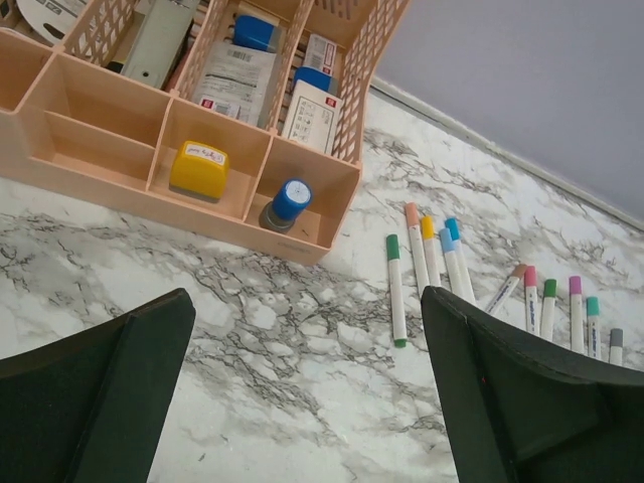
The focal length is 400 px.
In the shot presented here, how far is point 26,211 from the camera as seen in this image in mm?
306

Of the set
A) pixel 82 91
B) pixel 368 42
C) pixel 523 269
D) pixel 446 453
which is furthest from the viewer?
pixel 523 269

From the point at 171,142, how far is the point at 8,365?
277mm

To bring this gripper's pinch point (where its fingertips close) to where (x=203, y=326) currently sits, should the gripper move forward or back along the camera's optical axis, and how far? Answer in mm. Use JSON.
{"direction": "forward", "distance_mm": 177}

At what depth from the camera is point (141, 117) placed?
30.7 cm

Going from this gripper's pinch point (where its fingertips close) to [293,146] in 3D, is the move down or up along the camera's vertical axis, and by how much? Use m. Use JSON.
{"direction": "up", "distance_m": 0.101}

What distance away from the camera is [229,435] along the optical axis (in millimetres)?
301

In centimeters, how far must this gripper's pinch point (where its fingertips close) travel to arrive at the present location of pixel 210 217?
20.4

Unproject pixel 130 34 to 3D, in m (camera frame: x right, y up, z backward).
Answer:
(-0.195, 0.212, -0.390)

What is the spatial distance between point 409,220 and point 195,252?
24.3 cm

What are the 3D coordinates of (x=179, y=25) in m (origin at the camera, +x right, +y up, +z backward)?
(-0.142, 0.215, -0.380)

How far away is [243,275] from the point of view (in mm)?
357

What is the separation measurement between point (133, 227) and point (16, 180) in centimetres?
9.4

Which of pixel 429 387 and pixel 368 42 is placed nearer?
pixel 429 387

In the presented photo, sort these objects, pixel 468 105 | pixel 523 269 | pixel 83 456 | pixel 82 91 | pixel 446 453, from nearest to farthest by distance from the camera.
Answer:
pixel 83 456 < pixel 82 91 < pixel 446 453 < pixel 523 269 < pixel 468 105

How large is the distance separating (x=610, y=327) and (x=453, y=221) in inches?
11.17

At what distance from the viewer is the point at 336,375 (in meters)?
0.355

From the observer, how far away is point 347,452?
332mm

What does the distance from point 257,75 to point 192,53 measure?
0.379 ft

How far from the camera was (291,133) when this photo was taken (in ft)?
1.288

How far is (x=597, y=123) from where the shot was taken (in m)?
0.558

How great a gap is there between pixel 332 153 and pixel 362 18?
7.78 inches

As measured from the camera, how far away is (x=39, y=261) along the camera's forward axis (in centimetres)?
29.6

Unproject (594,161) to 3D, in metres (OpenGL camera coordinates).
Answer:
(0.425, 0.135, -0.617)

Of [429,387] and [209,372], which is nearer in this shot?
[209,372]

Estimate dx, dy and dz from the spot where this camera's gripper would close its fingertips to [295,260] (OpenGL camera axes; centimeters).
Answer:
(-2.2, 0.6, -23.1)
